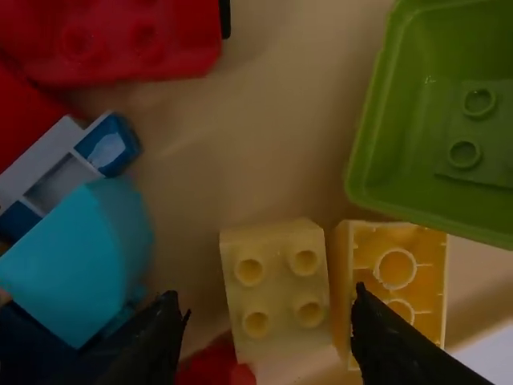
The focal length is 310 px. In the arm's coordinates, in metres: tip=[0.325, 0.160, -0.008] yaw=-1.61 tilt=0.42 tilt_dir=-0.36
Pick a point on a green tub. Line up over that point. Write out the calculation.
Green tub: pixel (449, 177)
Where the gripper would land: (263, 305)
Error right in the image ≈ 0.064 m
Error up in the image ≈ 0.039 m
Image right, in the arm's axes = (cos(yaw), sin(yaw)) = (cos(-1.61), sin(-1.61)) = (-0.039, -0.999)
Image up, in the arm's axes = (-sin(yaw), cos(yaw)) = (0.999, -0.039)
Move = error right * image right + error up * image up = 0.064 * (-0.039, -0.999) + 0.039 * (0.999, -0.039) = (0.036, -0.065) m
Target = tip + move = (0.325, 0.160) + (0.036, -0.065) = (0.361, 0.095) m
Length of the move = sqrt(0.036^2 + (-0.065)^2) = 0.074 m
Lined up before moving (within 0.02 m)? 0.074 >= 0.02, so no
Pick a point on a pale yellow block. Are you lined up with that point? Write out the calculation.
Pale yellow block: pixel (276, 284)
Where the gripper would land: (263, 305)
Error right in the image ≈ 0.005 m
Error up in the image ≈ 0.006 m
Image right, in the arm's axes = (cos(yaw), sin(yaw)) = (cos(-1.61), sin(-1.61)) = (-0.039, -0.999)
Image up, in the arm's axes = (-sin(yaw), cos(yaw)) = (0.999, -0.039)
Move = error right * image right + error up * image up = 0.005 * (-0.039, -0.999) + 0.006 * (0.999, -0.039) = (0.006, -0.005) m
Target = tip + move = (0.325, 0.160) + (0.006, -0.005) = (0.331, 0.155) m
Length of the move = sqrt(0.006^2 + (-0.005)^2) = 0.008 m
Lined up (within 0.02 m)? 0.008 < 0.02, so yes
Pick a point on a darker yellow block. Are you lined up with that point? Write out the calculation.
Darker yellow block: pixel (433, 273)
Where the gripper would land: (263, 305)
Error right in the image ≈ 0.057 m
Error up in the image ≈ 0.007 m
Image right, in the arm's axes = (cos(yaw), sin(yaw)) = (cos(-1.61), sin(-1.61)) = (-0.039, -0.999)
Image up, in the arm's axes = (-sin(yaw), cos(yaw)) = (0.999, -0.039)
Move = error right * image right + error up * image up = 0.057 * (-0.039, -0.999) + 0.007 * (0.999, -0.039) = (0.005, -0.057) m
Target = tip + move = (0.325, 0.160) + (0.005, -0.057) = (0.330, 0.103) m
Length of the move = sqrt(0.005^2 + (-0.057)^2) = 0.057 m
Lined up (within 0.02 m)? 0.057 >= 0.02, so no
